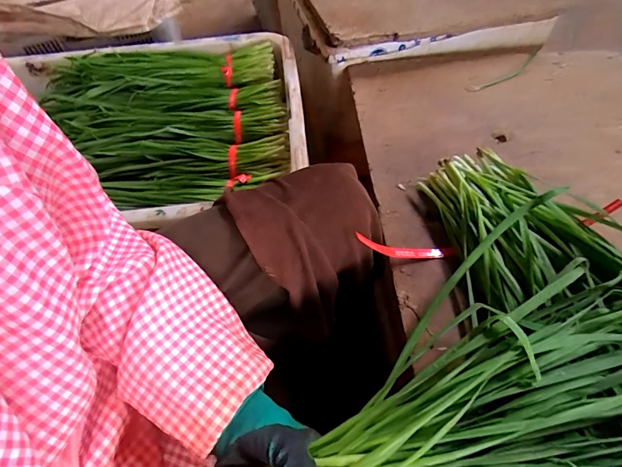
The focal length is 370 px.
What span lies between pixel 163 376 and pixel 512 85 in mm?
682

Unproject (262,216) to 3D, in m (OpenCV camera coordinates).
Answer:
(-0.049, -0.018, 0.380)

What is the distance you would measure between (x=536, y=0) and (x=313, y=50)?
420mm

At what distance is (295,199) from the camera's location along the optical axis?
0.395m

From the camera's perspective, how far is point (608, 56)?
731mm

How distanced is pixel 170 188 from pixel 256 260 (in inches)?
10.39

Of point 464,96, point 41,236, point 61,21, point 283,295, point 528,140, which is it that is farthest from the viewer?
point 61,21

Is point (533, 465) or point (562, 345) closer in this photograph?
point (533, 465)

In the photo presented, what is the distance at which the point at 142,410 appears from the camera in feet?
1.018

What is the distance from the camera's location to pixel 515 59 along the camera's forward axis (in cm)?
69.5

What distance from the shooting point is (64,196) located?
278 millimetres

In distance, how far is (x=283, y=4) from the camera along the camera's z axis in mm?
839

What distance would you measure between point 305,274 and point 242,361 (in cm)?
11.3

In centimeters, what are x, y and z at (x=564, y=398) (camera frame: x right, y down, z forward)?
(22.3, 14.6, 32.7)

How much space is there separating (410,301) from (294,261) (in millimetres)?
137

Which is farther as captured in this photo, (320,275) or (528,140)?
(528,140)

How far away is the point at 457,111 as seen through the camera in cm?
60.4

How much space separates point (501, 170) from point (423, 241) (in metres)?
0.146

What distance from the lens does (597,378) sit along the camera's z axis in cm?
33.4

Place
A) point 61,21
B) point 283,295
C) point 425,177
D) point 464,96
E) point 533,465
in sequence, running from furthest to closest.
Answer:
point 61,21 > point 464,96 > point 425,177 > point 283,295 > point 533,465

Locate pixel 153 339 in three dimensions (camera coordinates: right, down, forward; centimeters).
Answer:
(-13.2, 8.9, 31.0)

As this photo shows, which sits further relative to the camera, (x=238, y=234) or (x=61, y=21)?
(x=61, y=21)

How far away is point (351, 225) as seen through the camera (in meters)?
0.402
